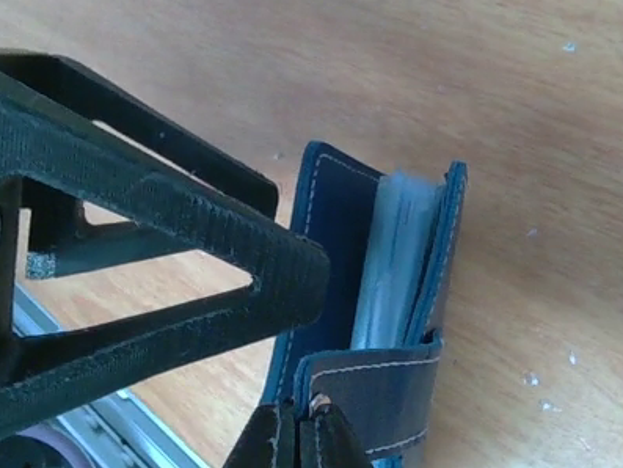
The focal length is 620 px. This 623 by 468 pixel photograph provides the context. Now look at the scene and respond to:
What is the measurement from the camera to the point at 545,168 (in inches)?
7.83

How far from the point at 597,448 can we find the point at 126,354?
0.144 m

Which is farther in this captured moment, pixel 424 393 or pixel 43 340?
pixel 424 393

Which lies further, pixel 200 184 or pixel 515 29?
pixel 515 29

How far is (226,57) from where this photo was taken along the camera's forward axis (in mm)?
270

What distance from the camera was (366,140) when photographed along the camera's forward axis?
0.232m

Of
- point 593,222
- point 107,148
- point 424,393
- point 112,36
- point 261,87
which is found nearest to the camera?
point 107,148

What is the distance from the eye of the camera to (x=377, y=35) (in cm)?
23.4

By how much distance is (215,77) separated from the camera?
0.892ft

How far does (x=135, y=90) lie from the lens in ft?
0.974

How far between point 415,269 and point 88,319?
20.4 centimetres

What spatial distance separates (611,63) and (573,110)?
18mm

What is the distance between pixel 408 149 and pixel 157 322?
0.438 ft

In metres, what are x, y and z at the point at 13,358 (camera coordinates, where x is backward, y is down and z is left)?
(-0.108, 0.022, 0.053)

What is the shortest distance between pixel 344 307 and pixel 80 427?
0.196m

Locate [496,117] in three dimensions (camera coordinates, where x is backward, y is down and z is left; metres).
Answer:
(-0.208, -0.039, -0.062)

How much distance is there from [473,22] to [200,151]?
109 mm

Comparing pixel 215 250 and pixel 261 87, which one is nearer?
pixel 215 250

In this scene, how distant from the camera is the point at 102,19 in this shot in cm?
31.4

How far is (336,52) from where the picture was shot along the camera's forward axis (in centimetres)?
24.2

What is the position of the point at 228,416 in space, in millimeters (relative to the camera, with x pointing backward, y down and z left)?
(-251, 74, 34)

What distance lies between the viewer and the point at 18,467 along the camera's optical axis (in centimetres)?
29.5

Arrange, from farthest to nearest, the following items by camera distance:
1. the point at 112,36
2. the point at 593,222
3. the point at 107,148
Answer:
1. the point at 112,36
2. the point at 593,222
3. the point at 107,148
